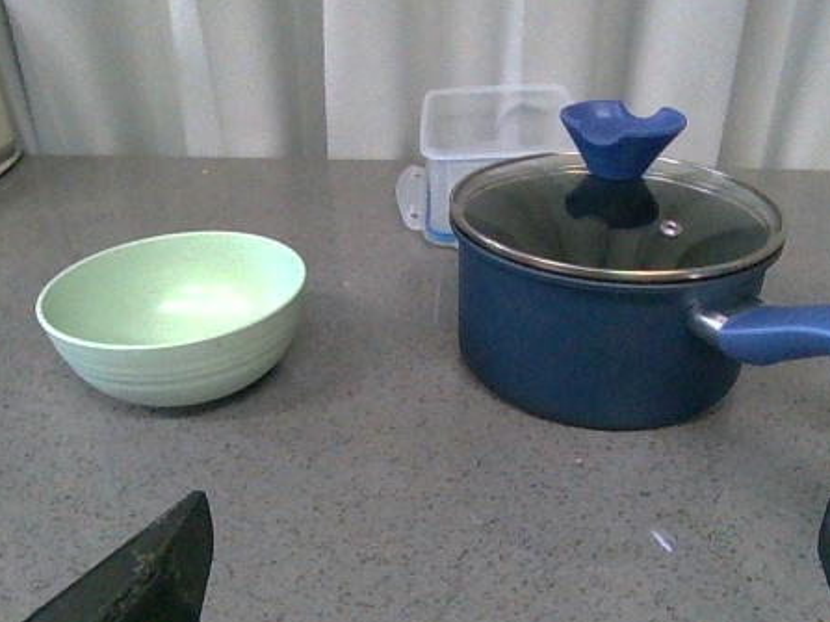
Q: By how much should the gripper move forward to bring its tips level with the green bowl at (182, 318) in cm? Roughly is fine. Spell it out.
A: thirty-two centimetres
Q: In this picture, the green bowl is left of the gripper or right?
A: left
